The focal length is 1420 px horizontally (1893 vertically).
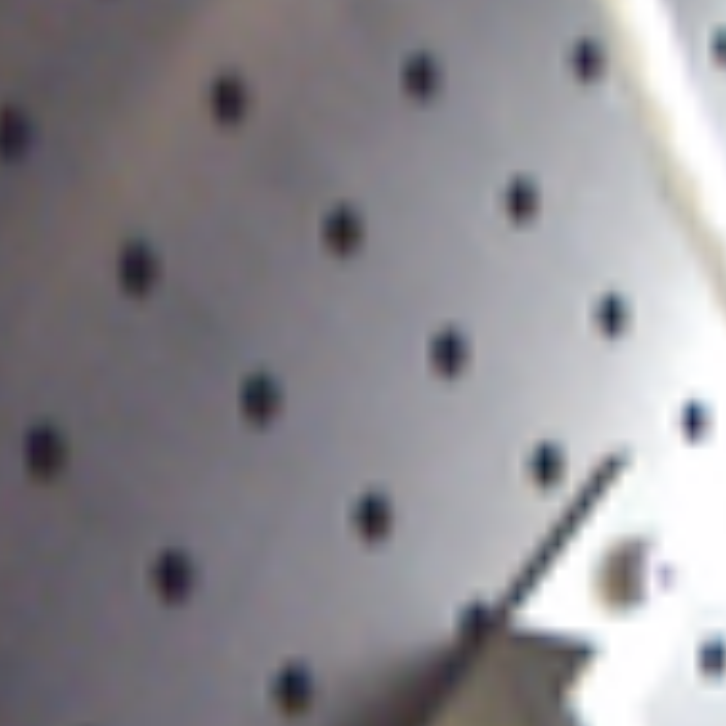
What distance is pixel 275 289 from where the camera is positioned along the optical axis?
219mm

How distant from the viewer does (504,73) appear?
9.46 inches

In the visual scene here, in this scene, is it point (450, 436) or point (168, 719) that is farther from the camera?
point (450, 436)

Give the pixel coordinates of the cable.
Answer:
(665, 87)

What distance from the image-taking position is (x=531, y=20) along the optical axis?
243 mm

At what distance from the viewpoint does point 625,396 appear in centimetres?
25.3

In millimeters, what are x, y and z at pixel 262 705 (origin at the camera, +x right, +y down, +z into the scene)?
(-16, 40, 217)

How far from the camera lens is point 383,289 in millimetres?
229

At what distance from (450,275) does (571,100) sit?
0.035 meters

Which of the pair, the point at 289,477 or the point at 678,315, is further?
the point at 678,315

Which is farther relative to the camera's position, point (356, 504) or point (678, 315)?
point (678, 315)

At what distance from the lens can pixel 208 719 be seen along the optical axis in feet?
0.697

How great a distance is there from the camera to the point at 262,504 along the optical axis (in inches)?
8.57

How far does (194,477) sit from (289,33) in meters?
0.054

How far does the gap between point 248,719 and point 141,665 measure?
19 mm

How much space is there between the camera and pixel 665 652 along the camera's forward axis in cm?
25.6

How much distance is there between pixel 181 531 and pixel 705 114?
0.391ft

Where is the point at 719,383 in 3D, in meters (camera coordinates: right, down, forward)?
(0.068, 0.003, 0.264)
